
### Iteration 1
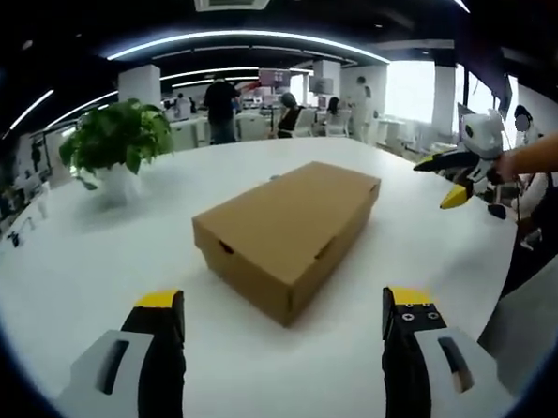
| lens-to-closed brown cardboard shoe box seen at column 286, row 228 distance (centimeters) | 22 |

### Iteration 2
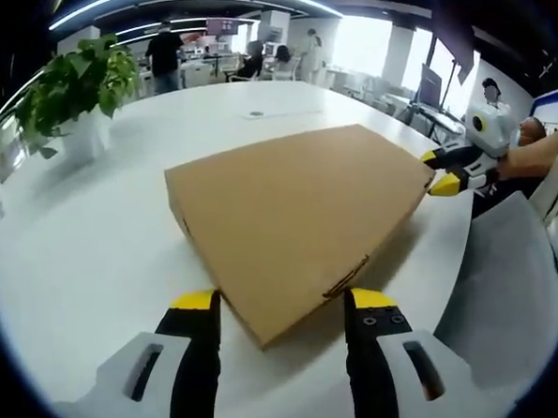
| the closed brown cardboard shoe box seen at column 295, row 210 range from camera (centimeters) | 13 |
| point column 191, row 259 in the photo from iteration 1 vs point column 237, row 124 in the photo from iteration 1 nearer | point column 191, row 259 in the photo from iteration 1 |

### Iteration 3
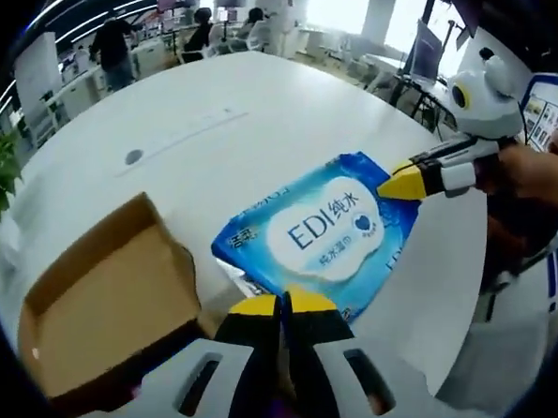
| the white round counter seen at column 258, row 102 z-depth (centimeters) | 40 |

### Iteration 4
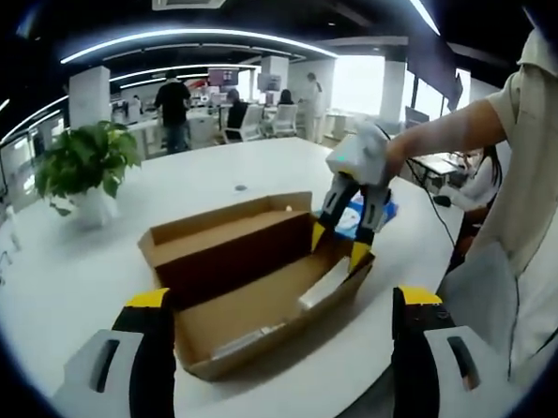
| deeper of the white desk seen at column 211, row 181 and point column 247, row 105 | point column 247, row 105 |
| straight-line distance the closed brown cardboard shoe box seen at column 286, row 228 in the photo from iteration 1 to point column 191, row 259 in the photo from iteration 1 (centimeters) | 18 |

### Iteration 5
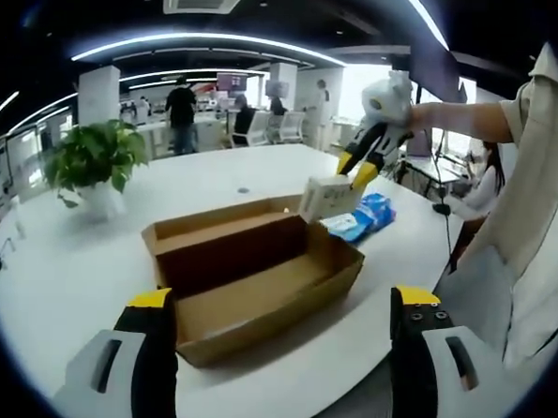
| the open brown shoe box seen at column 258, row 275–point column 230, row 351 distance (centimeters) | 16 |
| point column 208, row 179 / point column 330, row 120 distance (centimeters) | 438 |

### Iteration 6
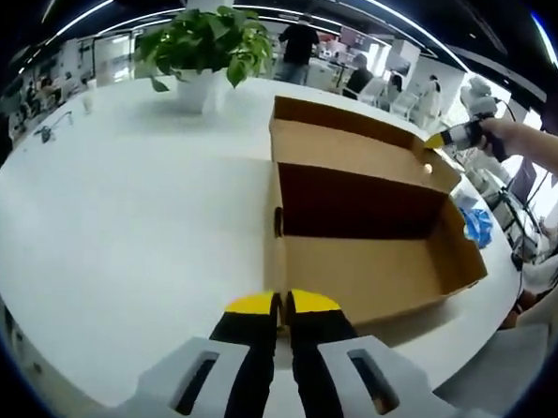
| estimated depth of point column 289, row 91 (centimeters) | 73 |
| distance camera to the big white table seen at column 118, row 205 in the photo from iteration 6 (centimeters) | 22 |
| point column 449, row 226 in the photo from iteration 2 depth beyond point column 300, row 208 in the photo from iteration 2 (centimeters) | 14 |
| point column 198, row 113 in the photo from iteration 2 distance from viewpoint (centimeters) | 51 |
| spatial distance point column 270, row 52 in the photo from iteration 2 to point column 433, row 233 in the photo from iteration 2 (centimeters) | 406 |
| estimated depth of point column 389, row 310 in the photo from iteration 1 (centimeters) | 8 |
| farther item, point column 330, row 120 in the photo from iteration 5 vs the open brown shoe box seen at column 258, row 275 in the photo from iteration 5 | point column 330, row 120 in the photo from iteration 5 |
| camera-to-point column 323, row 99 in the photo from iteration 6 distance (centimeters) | 75 |
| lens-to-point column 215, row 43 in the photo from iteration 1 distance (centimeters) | 339 |
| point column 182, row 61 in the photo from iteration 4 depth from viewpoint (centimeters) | 433 |
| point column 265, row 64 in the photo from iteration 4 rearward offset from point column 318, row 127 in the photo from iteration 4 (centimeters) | 129 |
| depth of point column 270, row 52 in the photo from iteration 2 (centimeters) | 292 |
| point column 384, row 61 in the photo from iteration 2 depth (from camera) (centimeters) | 330 |
